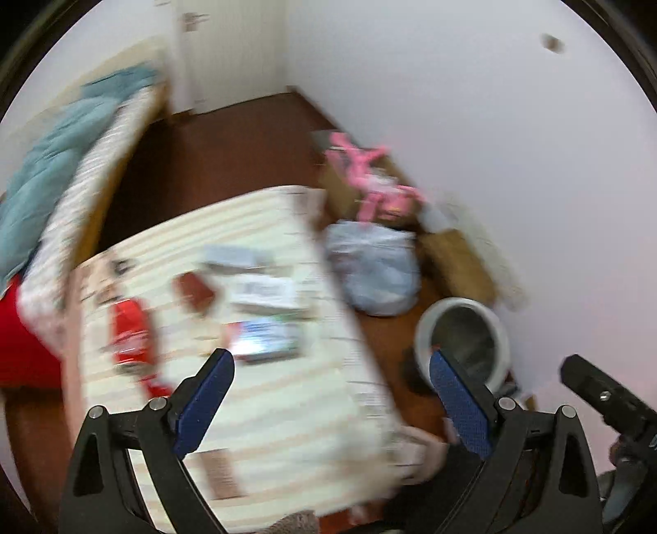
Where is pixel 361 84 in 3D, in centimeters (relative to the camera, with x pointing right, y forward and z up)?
(15.2, 94.1, 93.7)

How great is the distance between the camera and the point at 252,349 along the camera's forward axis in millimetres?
295

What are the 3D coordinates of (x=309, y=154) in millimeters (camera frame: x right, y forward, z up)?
(-118, 1319, 714)

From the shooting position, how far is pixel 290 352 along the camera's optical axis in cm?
32.4

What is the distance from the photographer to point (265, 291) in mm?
334

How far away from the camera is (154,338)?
1.046 feet

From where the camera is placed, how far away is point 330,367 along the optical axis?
319 millimetres

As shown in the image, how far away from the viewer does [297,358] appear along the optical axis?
0.323 metres

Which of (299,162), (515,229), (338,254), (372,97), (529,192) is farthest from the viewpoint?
(299,162)

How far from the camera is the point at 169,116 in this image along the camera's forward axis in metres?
1.530

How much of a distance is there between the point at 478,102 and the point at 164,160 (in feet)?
5.834

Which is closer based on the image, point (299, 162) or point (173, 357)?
point (173, 357)

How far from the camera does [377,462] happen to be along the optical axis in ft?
0.833

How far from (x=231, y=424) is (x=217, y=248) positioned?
0.856 feet

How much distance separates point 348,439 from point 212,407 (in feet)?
0.827

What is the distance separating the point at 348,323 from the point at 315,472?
0.711 ft

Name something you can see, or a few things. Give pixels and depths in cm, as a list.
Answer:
- striped table (267, 394): 29.6 cm
- red can (129, 332): 27.0 cm

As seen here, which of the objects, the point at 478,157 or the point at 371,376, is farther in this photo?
the point at 478,157
